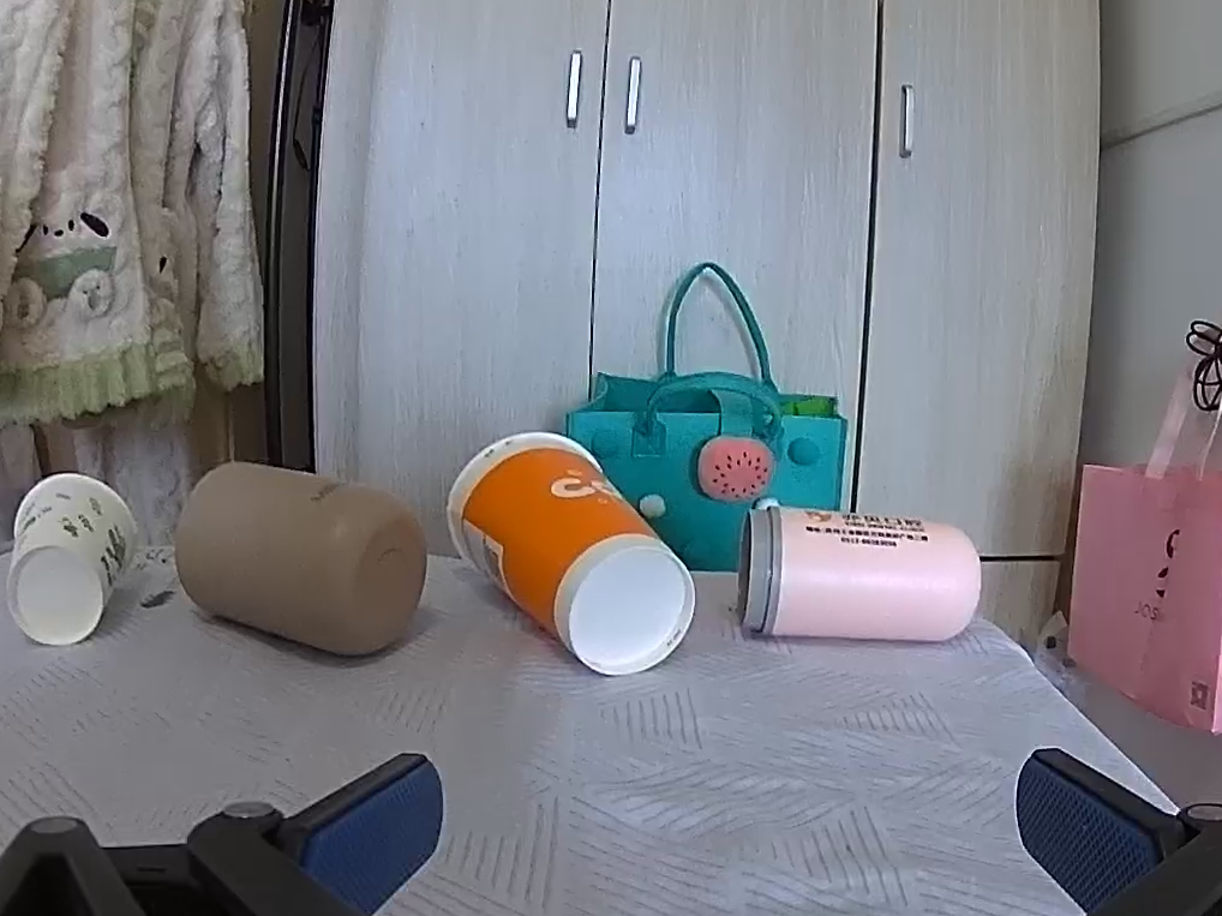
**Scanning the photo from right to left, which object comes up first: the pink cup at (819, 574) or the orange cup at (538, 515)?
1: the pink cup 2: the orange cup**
1

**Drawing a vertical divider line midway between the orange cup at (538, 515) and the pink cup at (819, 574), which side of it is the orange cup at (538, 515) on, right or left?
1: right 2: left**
2

